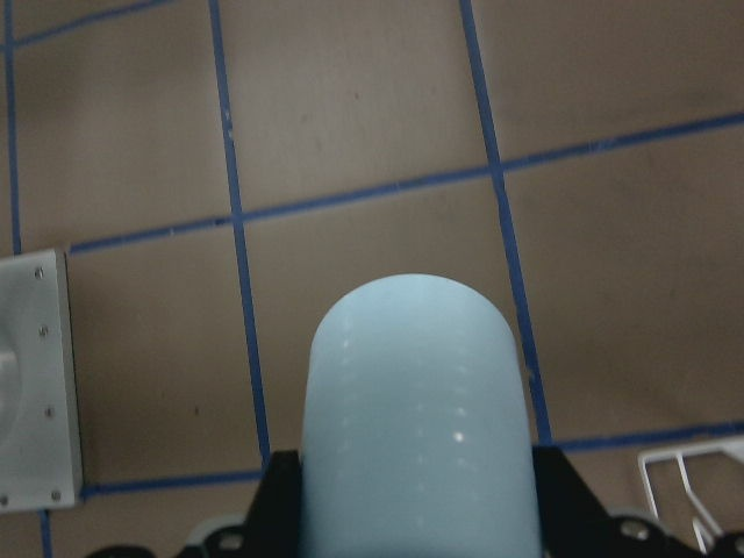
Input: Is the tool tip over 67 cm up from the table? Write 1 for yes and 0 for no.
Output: 0
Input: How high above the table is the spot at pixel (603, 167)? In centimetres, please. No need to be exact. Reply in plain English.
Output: It's 0 cm up.
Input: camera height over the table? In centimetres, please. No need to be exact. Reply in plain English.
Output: It's 46 cm up.
